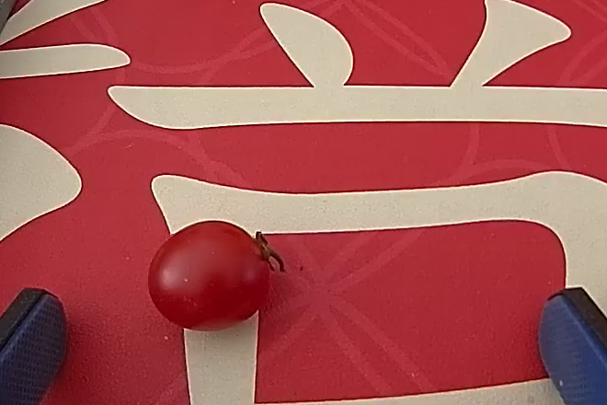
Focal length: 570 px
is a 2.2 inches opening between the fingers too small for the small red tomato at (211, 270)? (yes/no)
No
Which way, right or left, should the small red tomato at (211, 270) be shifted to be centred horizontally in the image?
Right
